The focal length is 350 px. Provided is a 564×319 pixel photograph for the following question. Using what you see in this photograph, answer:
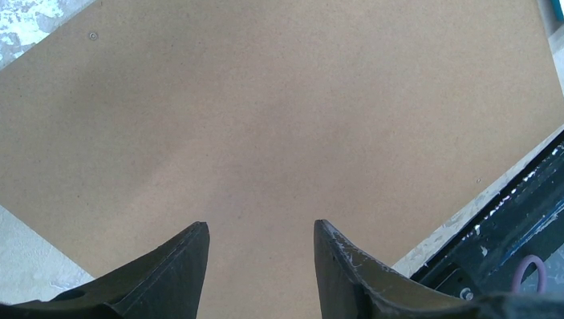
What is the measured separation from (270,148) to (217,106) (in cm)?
4.9

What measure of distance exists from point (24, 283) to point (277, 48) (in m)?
0.235

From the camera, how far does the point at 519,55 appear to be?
0.976 ft

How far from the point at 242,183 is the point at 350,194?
9.2 centimetres

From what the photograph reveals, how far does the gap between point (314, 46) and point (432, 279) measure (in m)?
0.259

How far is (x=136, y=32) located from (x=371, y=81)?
16.6cm

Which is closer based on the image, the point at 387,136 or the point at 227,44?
the point at 227,44

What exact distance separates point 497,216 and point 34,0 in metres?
0.414

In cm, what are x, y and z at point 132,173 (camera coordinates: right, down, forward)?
(-10.0, 1.0, 23.0)

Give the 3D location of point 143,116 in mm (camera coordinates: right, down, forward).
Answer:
(-90, -28, 223)

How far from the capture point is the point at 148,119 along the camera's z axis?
224 millimetres

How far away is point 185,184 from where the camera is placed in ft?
0.796

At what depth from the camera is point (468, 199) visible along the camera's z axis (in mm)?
327

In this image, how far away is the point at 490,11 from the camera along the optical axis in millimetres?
278

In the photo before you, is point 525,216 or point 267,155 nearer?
point 267,155

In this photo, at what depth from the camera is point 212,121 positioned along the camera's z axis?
0.237 metres

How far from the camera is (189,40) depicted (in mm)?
219

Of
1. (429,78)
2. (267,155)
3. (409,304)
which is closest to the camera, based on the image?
(409,304)

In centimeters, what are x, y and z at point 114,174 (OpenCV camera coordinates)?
(-11.1, 1.0, 22.6)

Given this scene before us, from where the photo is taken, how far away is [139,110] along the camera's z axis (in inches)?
8.69

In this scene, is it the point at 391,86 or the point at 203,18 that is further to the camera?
the point at 391,86

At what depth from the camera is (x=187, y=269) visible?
107 millimetres

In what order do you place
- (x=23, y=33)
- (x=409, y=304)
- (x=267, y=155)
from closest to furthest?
1. (x=409, y=304)
2. (x=23, y=33)
3. (x=267, y=155)
